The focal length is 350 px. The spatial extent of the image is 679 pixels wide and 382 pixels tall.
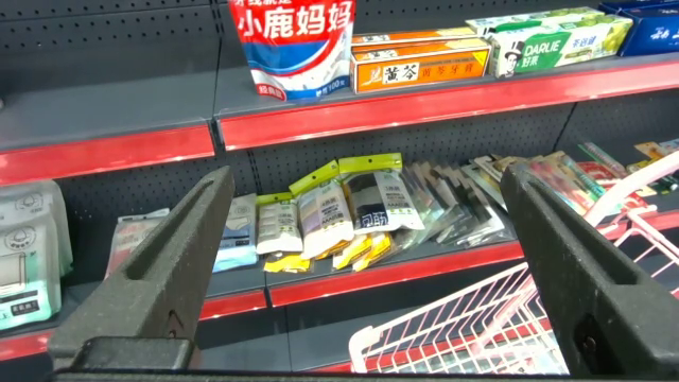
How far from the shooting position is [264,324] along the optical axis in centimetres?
104.1

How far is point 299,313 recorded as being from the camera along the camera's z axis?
105.7 centimetres

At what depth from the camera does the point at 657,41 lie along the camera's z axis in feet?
1.788

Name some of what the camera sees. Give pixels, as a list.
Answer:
- pink wire cart [466, 317]

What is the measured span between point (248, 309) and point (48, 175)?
432 millimetres

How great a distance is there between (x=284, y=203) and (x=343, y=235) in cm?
19.7

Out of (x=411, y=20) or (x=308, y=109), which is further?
(x=411, y=20)

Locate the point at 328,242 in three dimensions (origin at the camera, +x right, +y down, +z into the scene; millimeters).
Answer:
(-17, 109, 736)

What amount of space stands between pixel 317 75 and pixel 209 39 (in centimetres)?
31.9

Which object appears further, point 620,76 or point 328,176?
point 328,176

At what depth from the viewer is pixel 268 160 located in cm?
84.6

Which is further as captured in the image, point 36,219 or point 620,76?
point 36,219

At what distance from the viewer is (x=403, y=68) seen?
44.9 centimetres

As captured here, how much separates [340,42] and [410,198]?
45.8cm

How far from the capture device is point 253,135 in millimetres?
441

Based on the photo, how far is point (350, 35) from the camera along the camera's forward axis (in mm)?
426

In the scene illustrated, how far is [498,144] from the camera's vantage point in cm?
95.1

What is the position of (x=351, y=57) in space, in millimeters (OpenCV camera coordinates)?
(19, -167, 442)
